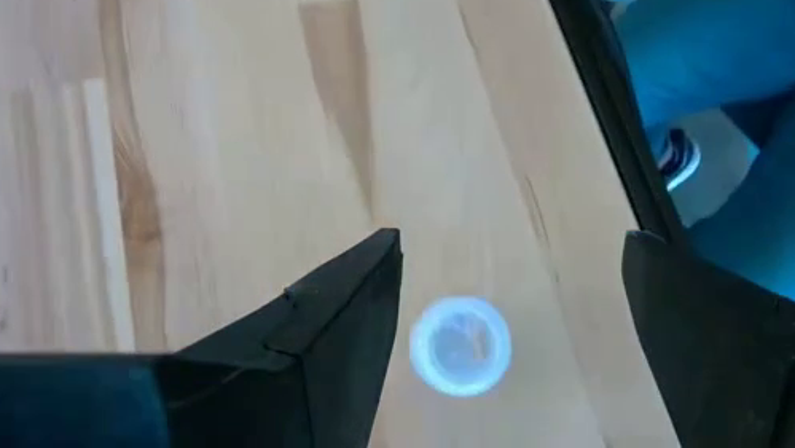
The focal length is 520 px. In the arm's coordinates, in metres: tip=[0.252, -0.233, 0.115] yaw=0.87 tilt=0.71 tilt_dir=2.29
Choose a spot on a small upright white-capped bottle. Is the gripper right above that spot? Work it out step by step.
Small upright white-capped bottle: pixel (461, 346)
Spot straight below the gripper: (464, 307)
Offset right in the picture ≈ -0.001 m
Offset up in the picture ≈ -0.016 m
Picture right, in the arm's axes = (cos(yaw), sin(yaw)) = (cos(0.87), sin(0.87)) = (0.645, 0.764)
Picture up, in the arm's axes = (-sin(yaw), cos(yaw)) = (-0.764, 0.645)
Move = offset right × picture right + offset up × picture up = -0.001 × (0.645, 0.764) + (-0.016) × (-0.764, 0.645) = (0.012, -0.011) m
Target = tip + move = (0.252, -0.233) + (0.012, -0.011) = (0.264, -0.244) m
Distance to move = √(0.012² + (-0.011)²) = 0.016 m
Lined up (within 0.02 m)? 0.016 < 0.02, so yes
